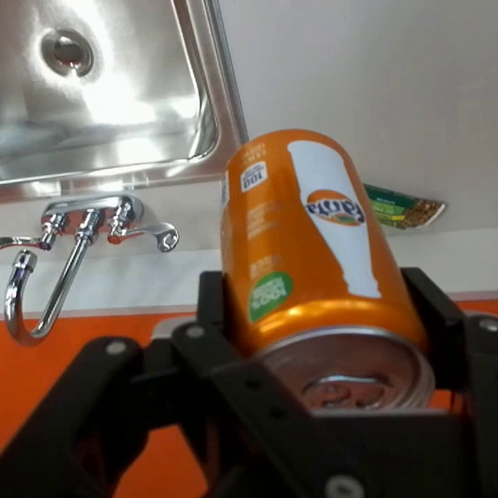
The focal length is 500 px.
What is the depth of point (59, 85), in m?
0.703
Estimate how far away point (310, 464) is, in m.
0.074
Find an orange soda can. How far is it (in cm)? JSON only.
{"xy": [324, 242], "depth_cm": 14.4}
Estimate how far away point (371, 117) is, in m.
0.561
